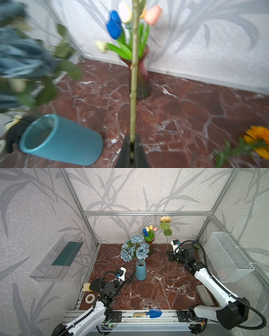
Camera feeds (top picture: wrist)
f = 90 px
Longest visible extent of the blue vase seen at (60, 138)?
Answer:
223 millimetres or so.
